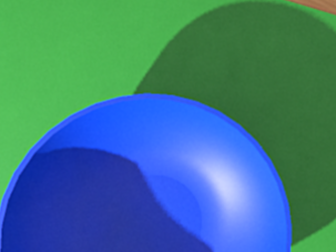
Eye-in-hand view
far object the spot at pixel (x=270, y=209) vs the bowl at (x=149, y=227): The bowl at (x=149, y=227)
camera-to-spot at pixel (x=258, y=34) distance: 249 mm
the spot at pixel (x=58, y=53) depth from viewpoint: 244 mm
the spot at pixel (x=127, y=168) z distance from camera: 232 mm
viewer distance to the spot at pixel (x=293, y=8): 252 mm
the spot at pixel (x=127, y=18) observed depth: 248 mm
